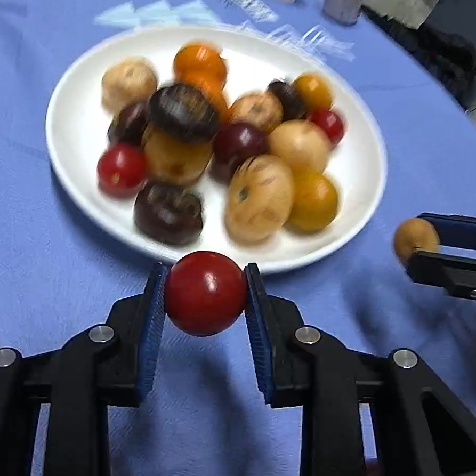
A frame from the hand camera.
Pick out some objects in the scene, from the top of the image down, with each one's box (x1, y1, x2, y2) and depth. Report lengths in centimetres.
white plate: [45, 26, 386, 272], 22.3 cm
orange cherry tomato: [173, 42, 228, 86], 23.8 cm
orange cherry tomato: [178, 72, 229, 123], 21.9 cm
orange cherry tomato: [293, 73, 333, 111], 25.5 cm
dark red round fruit: [211, 122, 270, 183], 20.2 cm

